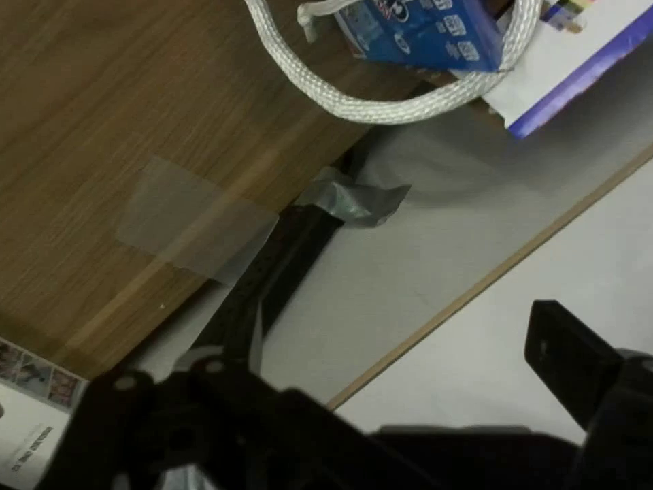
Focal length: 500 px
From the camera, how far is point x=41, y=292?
48.5 cm.
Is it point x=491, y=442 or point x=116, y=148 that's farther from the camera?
Point x=116, y=148.
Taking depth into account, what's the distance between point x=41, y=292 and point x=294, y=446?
48.9 cm.
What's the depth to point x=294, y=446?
8.3 cm.
